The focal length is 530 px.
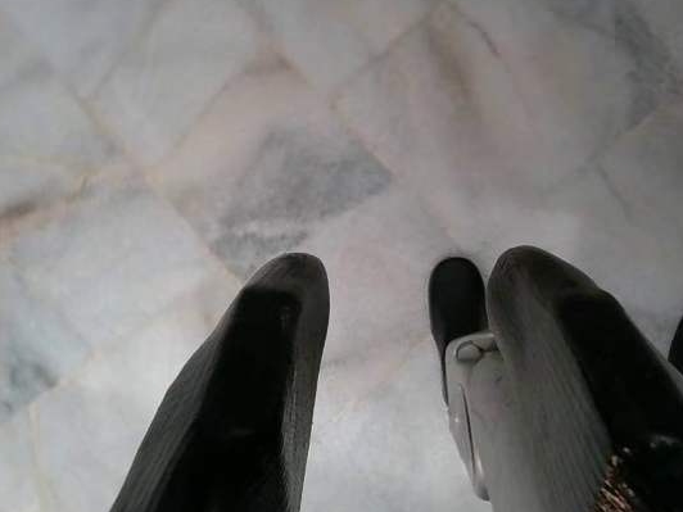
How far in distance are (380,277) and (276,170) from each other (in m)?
0.202

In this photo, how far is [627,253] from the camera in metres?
0.627

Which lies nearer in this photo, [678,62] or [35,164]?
[678,62]

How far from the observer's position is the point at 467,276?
64.9cm

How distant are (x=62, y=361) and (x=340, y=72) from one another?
1.881 ft

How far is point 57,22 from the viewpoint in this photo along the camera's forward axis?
0.779 m

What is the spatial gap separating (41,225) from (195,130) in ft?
0.897

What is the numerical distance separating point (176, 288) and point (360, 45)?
416 mm

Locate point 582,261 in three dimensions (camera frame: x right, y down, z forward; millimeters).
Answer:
(303, 7, 637)

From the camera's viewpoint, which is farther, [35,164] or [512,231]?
[35,164]

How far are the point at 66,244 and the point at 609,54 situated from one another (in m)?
0.784

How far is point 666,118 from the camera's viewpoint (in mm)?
611

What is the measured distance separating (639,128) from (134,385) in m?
0.759

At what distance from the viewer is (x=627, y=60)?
0.618m

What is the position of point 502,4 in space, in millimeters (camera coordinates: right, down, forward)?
(207, -324, 645)

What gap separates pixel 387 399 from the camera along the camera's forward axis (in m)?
0.690

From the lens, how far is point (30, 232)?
78.7 centimetres

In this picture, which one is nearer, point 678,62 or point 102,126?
point 678,62

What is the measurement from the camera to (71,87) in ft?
2.523

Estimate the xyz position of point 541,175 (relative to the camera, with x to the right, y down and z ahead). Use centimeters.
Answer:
(25.3, -10.2, 64.2)

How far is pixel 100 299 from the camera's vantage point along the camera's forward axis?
76.7 centimetres
